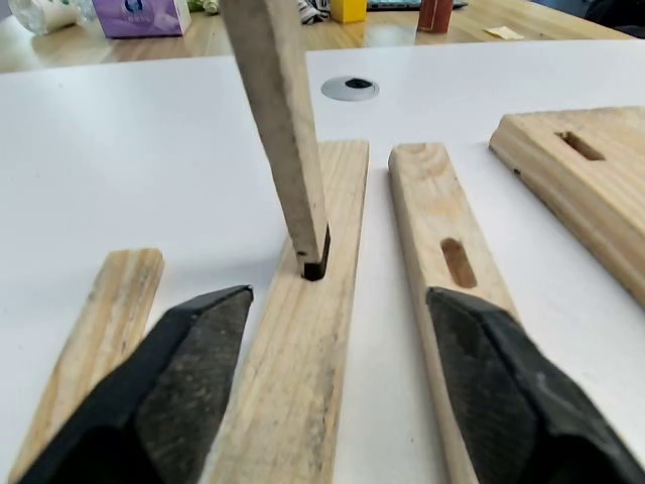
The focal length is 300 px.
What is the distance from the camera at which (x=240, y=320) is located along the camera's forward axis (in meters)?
0.09

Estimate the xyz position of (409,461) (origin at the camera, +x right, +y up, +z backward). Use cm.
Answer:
(2.7, -6.7, -10.6)

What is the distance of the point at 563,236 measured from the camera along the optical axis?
18.7 centimetres

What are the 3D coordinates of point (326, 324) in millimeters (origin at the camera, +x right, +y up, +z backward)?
(-2, -23, -120)

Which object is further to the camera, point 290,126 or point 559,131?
point 559,131

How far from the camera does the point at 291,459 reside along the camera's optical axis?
91mm

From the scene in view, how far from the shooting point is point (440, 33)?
19.72 inches

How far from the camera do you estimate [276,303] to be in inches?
4.99

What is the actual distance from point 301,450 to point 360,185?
0.14 meters

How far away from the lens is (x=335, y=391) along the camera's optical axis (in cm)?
10.3

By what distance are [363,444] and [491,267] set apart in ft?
0.30

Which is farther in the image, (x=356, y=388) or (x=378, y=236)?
(x=378, y=236)

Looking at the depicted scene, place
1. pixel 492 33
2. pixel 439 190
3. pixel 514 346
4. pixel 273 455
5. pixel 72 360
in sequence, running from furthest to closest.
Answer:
1. pixel 492 33
2. pixel 439 190
3. pixel 72 360
4. pixel 273 455
5. pixel 514 346

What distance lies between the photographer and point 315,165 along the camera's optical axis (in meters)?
0.11

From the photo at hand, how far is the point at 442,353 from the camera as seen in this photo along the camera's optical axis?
0.281ft

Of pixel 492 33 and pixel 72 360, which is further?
pixel 492 33

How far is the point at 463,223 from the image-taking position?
15.7cm

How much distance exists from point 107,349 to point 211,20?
0.68 metres

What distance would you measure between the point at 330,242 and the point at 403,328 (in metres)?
0.05

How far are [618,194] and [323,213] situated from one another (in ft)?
0.55

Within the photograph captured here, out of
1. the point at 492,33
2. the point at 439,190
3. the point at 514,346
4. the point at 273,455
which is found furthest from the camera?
the point at 492,33

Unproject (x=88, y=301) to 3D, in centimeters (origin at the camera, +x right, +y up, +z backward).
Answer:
(-11.2, -1.7, -14.0)
